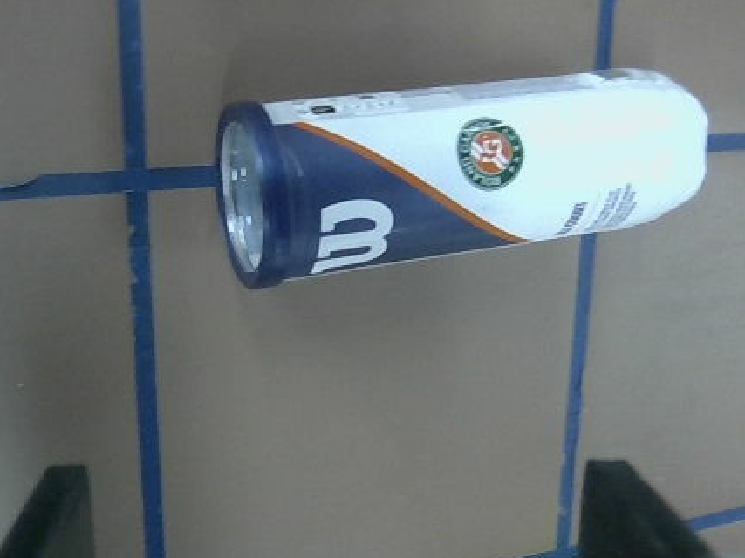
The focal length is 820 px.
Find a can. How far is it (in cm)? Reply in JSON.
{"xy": [384, 176], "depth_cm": 31.5}
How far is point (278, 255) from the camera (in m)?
0.31
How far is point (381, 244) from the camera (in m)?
0.33
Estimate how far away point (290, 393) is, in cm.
40.8
